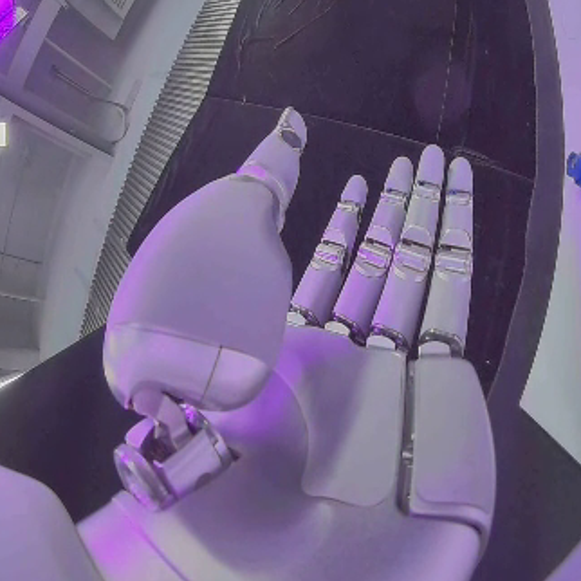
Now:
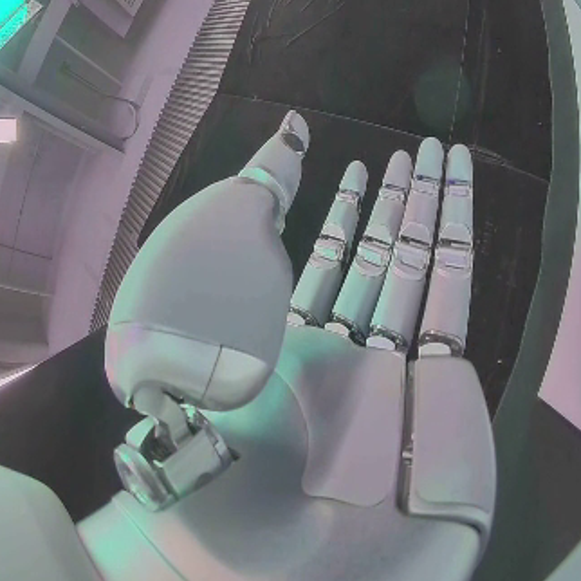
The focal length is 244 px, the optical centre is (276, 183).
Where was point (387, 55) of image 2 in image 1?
[374, 57]
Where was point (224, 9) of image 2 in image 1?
[214, 12]
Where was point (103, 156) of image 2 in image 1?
[93, 160]
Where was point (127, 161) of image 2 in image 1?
[116, 165]
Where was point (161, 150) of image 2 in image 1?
[150, 154]
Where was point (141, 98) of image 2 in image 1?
[130, 101]
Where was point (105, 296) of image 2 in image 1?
[95, 302]
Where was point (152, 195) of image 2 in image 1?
[141, 199]
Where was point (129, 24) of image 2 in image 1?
[118, 27]
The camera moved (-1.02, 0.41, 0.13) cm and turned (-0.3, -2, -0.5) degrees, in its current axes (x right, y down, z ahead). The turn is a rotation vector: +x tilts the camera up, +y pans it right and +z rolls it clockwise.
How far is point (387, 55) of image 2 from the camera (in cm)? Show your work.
Same point in image 1: (374, 57)
Lens distortion: too large to triangulate
Depth by eye ~ 75.6 cm
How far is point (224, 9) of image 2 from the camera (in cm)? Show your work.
Same point in image 1: (214, 12)
Lens distortion: too large to triangulate
Depth by eye ~ 133.7 cm
